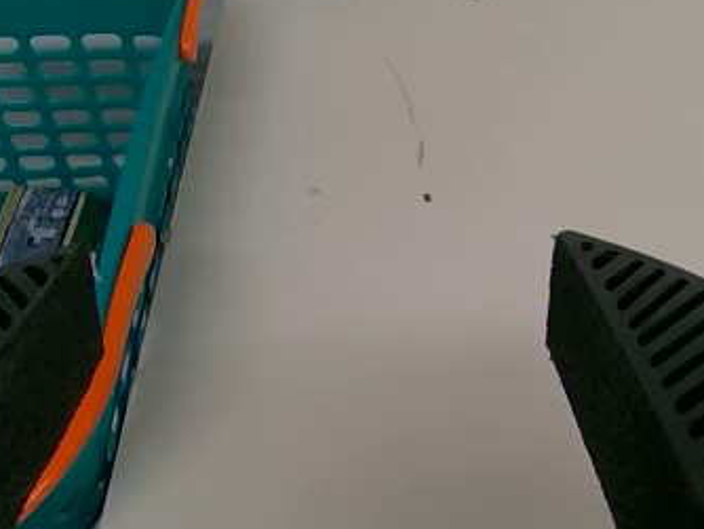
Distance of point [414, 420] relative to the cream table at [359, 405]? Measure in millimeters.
Looks like 24 millimetres.
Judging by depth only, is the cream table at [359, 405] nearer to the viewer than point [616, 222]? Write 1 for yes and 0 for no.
1
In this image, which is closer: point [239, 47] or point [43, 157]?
Point [239, 47] is closest.
